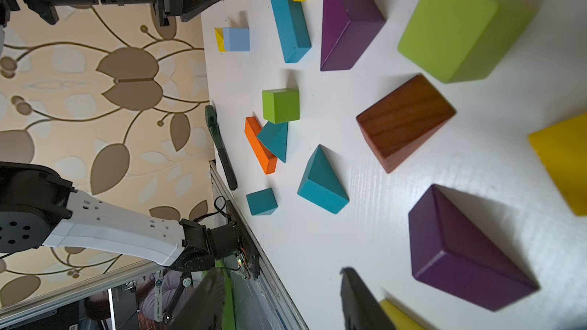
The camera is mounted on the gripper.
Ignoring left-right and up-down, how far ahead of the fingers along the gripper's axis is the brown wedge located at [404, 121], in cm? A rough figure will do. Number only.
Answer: 6
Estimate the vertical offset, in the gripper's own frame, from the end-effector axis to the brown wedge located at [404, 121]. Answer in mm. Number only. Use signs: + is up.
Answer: +40
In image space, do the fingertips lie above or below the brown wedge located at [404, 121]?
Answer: below
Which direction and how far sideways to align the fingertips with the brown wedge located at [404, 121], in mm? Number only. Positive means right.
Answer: +66
